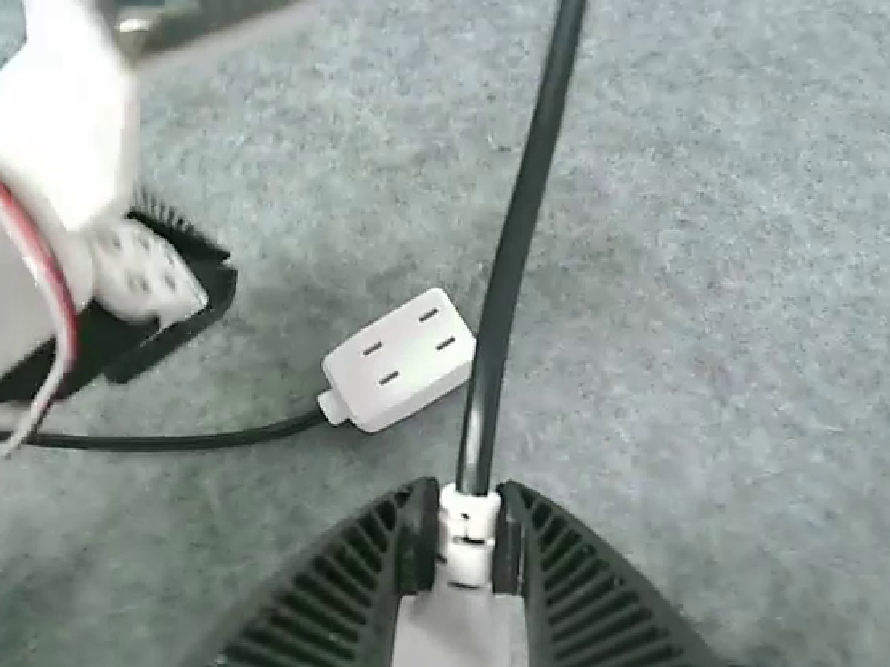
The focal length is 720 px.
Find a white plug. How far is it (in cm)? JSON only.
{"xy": [408, 357], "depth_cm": 23.9}
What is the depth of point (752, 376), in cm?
27.8
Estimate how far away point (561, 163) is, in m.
0.296
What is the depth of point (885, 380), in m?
0.285
